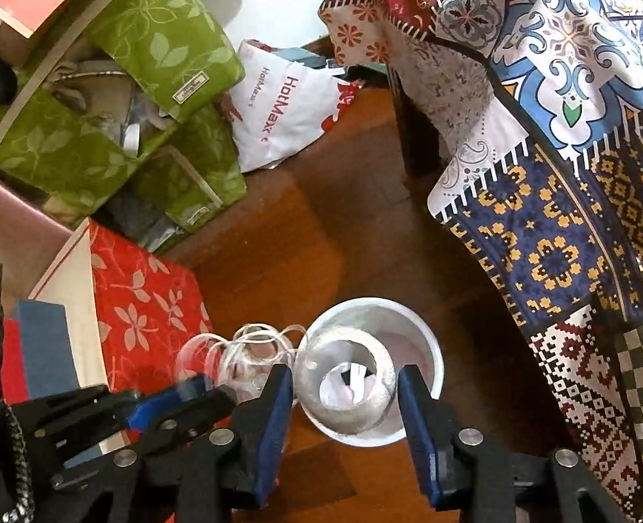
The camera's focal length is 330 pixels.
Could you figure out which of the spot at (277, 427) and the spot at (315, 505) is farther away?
The spot at (315, 505) is deeper.

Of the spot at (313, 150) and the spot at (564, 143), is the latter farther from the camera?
no

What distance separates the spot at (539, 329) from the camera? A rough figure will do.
22 centimeters from the camera.

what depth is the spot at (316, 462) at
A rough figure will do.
The camera is 53 centimeters from the spot at (316, 462).

